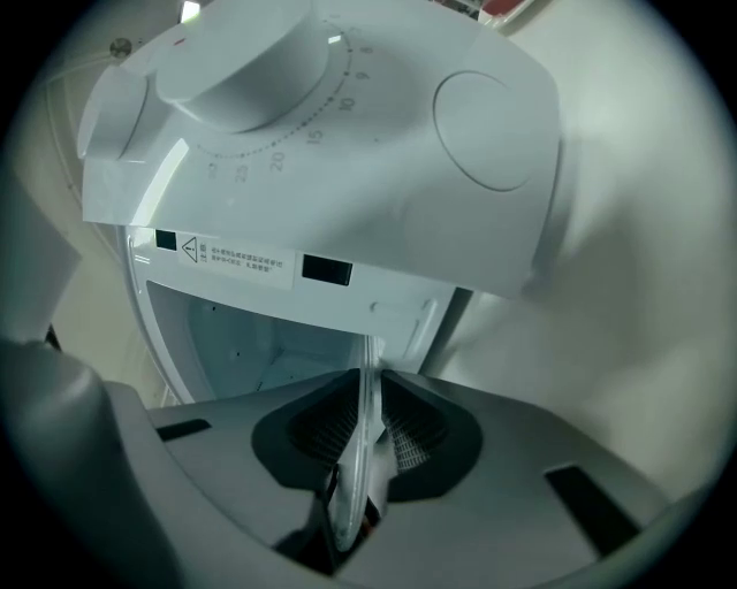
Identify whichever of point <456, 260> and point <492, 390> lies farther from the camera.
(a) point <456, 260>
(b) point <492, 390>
b
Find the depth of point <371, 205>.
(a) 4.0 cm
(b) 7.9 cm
a
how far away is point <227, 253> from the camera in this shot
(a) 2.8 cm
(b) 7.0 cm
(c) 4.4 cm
b
